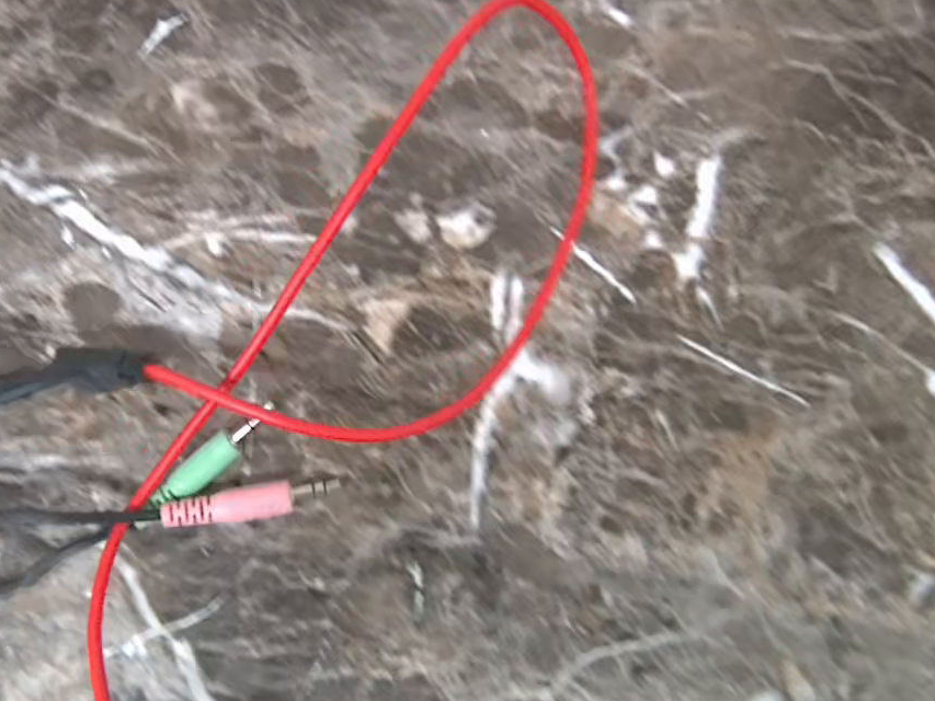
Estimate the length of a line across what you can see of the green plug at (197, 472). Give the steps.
Actual span ≈ 3.4 cm
Opposite edges: (160, 504), (257, 422)
Span in the image = √((257 − 160)² + (504 − 422)²) = 127 px
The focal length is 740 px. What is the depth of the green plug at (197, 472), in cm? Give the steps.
Distance from the camera = focal length × actual span / span in the image = 740 × 3.4 / 127 = 19.8 cm
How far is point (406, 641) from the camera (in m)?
0.199
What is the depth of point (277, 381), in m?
0.210
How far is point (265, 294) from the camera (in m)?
0.214
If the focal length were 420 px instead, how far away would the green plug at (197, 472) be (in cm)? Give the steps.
Distance from the camera = focal length × actual span / span in the image = 420 × 3.4 / 127 = 11.2 cm
